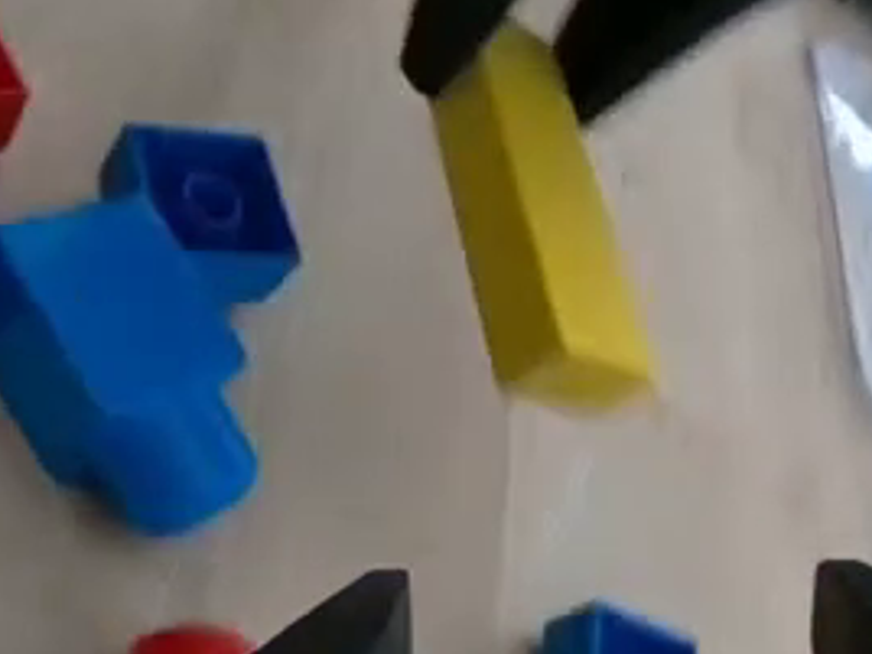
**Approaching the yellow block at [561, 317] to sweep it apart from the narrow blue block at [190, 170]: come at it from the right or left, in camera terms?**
left

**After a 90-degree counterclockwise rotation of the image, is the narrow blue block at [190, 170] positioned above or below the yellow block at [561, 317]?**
below

